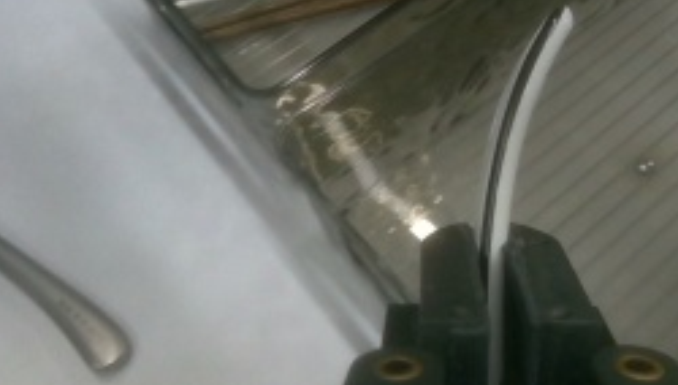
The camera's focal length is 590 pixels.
> Is the point at [554, 204] nearer to the point the photo was taken from than the point at [652, 380]? Reply YES or NO.
NO
> how far is the point at [275, 193] from the point at [475, 147] in real life
No need to be exact. Reply in plain English.
About 95 millimeters apart.
> How far away from the viewer does the point at [538, 17] sit? No need to be exact. Reply in plain English.
Looks like 275 millimeters.
> Guess how far the point at [668, 142] is from the lens. No need to be exact. Reply in plain English.
252 millimeters.
> How far apart are the point at [668, 142] and the point at [652, 380] in real space, point to point? No need to be exact. Reply in plain English.
Close to 226 millimeters.
> depth from camera for the point at [584, 134]
No need to be exact. Reply in plain English.
Roughly 262 millimeters.
